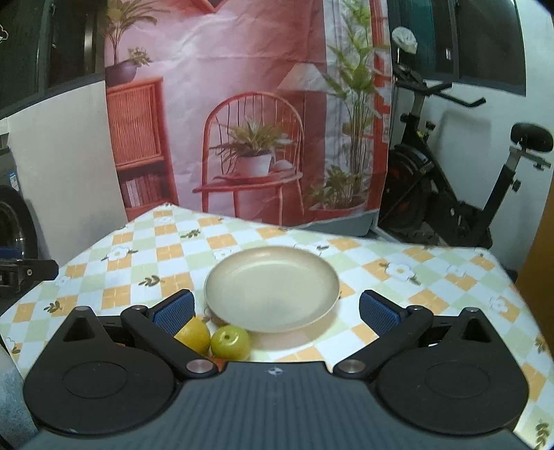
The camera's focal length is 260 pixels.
Input: Grasp planning: width of the empty beige plate? In centimetres, please. Return JSON.
Output: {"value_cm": 19.5}
Input: Let me know the depth of the green apple. In centimetres, please. Return JSON.
Output: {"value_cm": 25.6}
Input: How far does the yellow citrus at pixel (194, 334) sit from the exercise bike at pixel (450, 201)? In centimetres, please. Return JSON.
Output: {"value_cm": 106.7}
